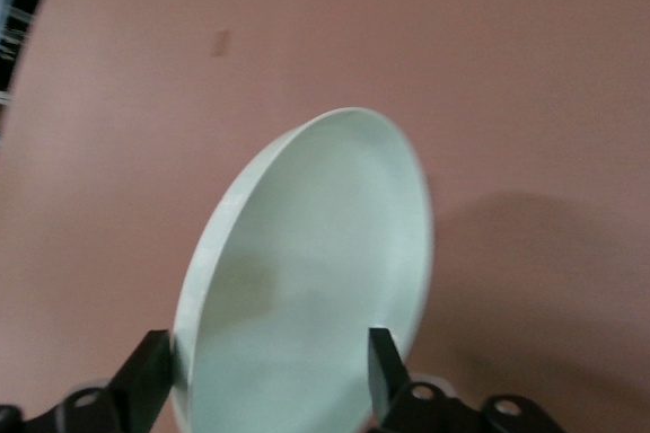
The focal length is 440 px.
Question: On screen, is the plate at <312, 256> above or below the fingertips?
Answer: above

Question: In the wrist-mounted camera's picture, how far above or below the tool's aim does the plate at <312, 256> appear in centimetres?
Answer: up 2.4

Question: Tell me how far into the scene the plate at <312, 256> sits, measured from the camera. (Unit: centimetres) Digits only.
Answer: 19.8

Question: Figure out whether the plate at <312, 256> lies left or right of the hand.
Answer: right

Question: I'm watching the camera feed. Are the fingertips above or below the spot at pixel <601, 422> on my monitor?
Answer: above

